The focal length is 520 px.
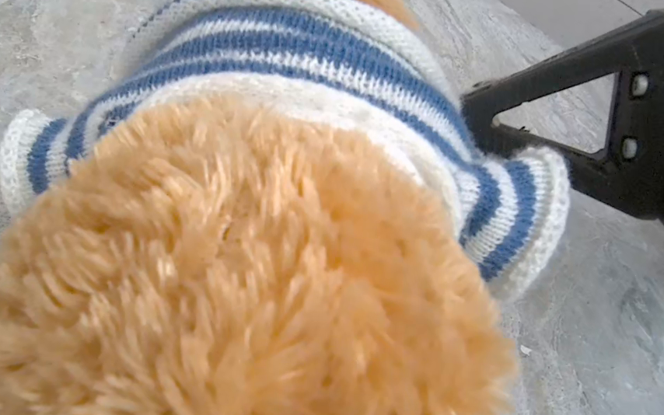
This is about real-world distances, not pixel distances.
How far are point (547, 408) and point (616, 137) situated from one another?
0.511ft

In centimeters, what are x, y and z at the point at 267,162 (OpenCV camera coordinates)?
(-1.2, -0.7, 9.0)

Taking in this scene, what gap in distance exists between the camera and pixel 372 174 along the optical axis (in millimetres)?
95

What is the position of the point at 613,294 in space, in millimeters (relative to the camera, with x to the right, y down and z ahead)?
(190, 59, 393)

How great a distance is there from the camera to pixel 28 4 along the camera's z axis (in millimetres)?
358

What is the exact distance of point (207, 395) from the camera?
7.3cm

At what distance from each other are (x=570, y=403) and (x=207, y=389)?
29.9cm

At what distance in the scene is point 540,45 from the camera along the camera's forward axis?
61.7 centimetres

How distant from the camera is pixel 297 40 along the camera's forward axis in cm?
12.8

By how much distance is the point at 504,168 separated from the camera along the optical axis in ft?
0.569

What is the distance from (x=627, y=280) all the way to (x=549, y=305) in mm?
85

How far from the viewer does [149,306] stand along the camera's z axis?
2.95 inches

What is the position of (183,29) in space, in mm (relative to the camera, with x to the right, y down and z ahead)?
(-41, -44, 137)

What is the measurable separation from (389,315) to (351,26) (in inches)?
2.96

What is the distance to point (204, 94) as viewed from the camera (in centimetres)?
10.9

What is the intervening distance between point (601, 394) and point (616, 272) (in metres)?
0.108

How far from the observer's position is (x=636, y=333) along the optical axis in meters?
0.377

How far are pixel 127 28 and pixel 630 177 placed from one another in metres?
0.334
